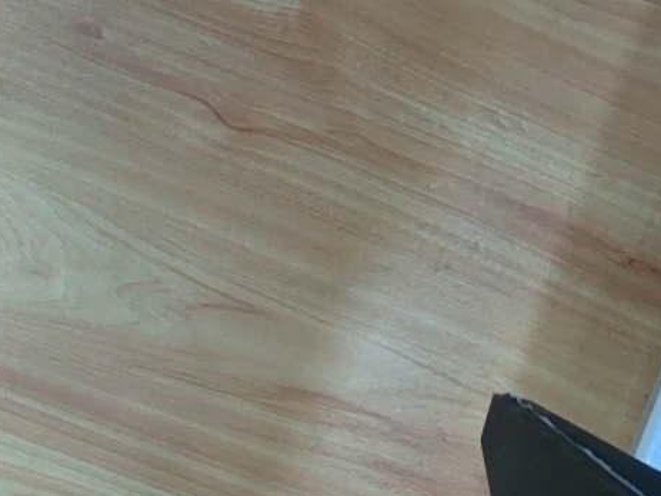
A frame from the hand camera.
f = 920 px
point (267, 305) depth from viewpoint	13.5 inches
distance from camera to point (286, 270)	13.4 inches
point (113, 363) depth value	13.7 inches
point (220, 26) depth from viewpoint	12.8 inches
